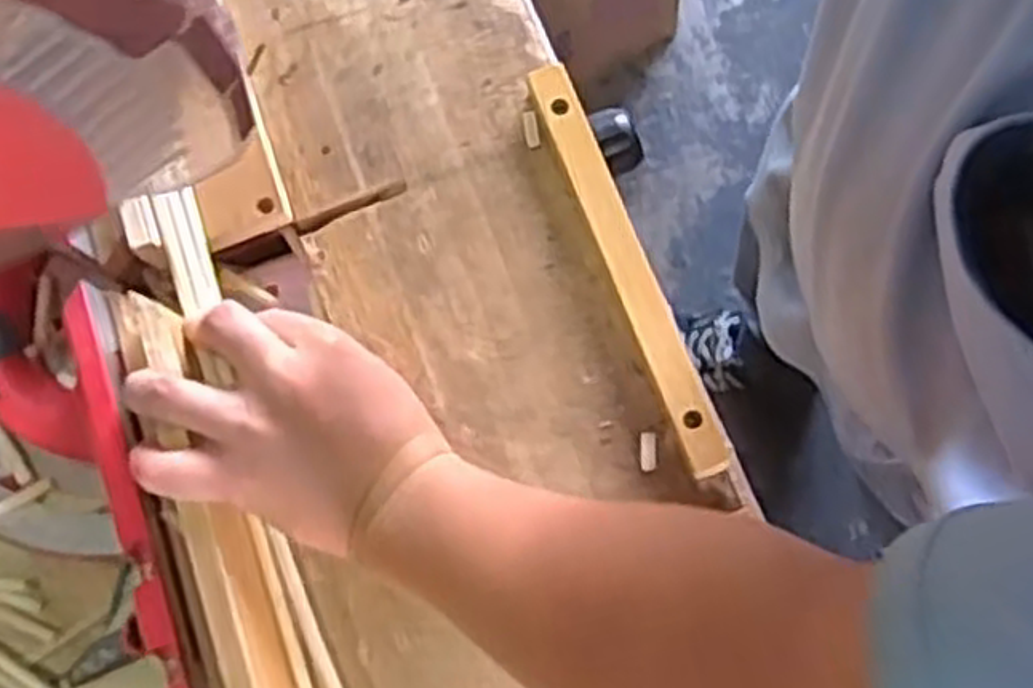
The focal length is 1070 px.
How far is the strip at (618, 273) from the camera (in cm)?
53.6
